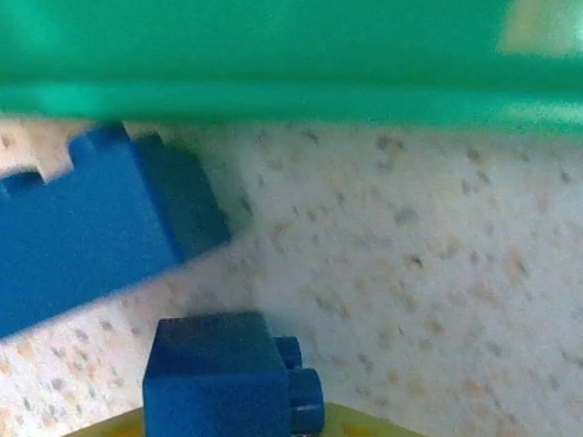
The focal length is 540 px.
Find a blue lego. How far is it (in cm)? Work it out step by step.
Pixel: (60, 242)
Edge pixels: (67, 171), (116, 289)
Size in the image = sqrt((116 - 67)^2 + (289 - 171)^2) = 128 px
True size: about 1.7 cm
Distance from the camera = focal length * true size / size in the image = 540 * 1.7 / 128 = 7.2 cm
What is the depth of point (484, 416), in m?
0.096
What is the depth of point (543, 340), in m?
0.093
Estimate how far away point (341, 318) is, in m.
0.100
